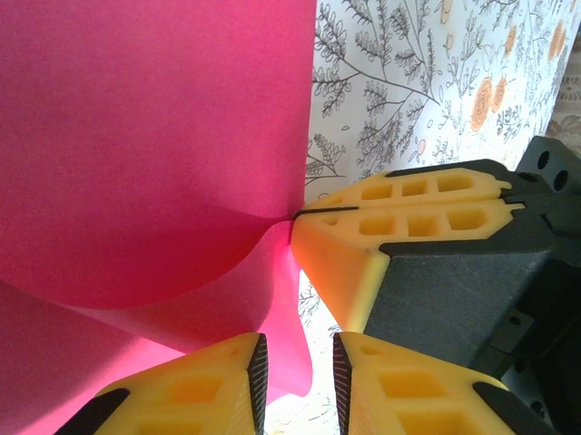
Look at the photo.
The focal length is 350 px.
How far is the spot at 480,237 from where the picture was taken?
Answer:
roughly 86 millimeters
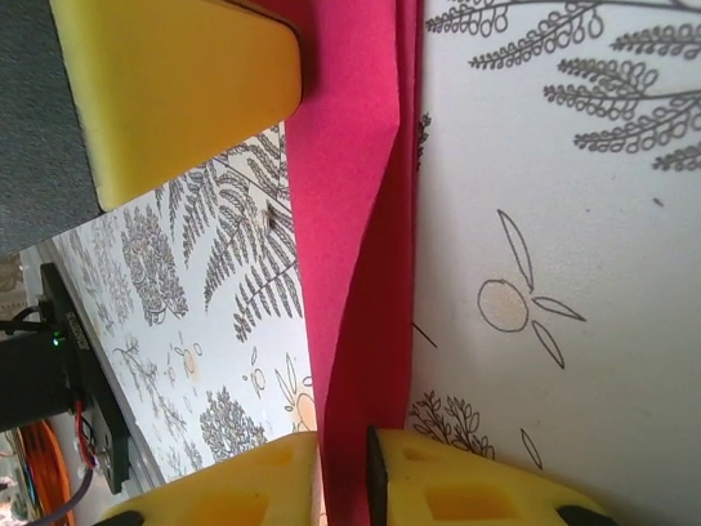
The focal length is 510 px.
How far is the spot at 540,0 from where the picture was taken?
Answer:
roughly 61 millimeters
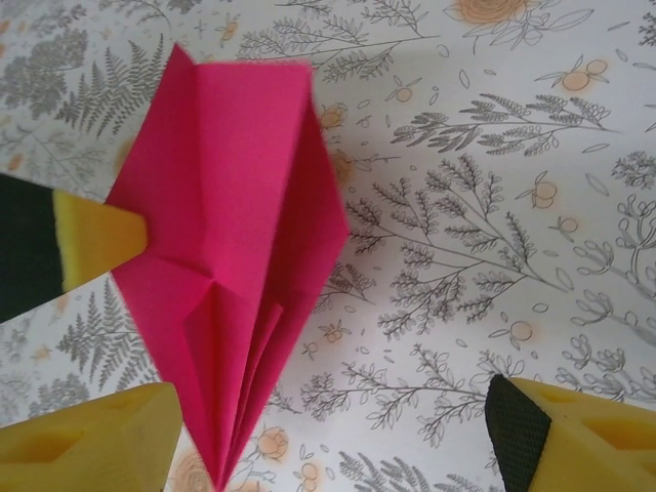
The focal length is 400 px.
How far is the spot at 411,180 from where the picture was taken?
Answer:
roughly 226 millimeters
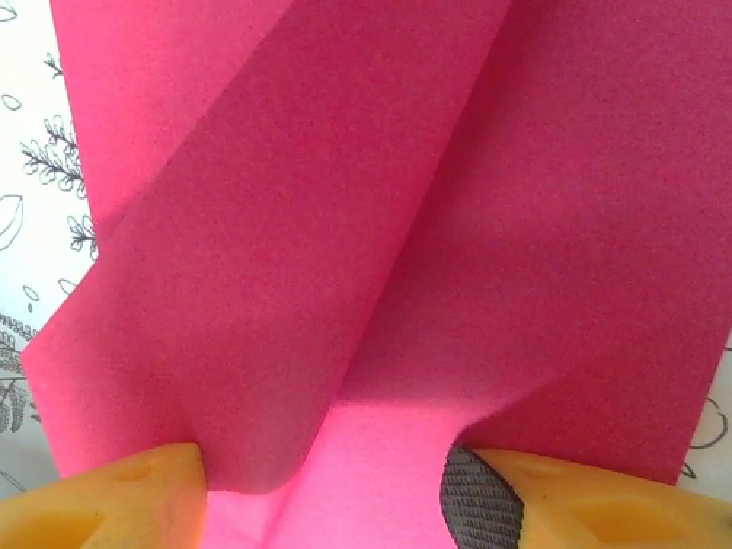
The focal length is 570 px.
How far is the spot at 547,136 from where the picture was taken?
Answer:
roughly 66 millimeters
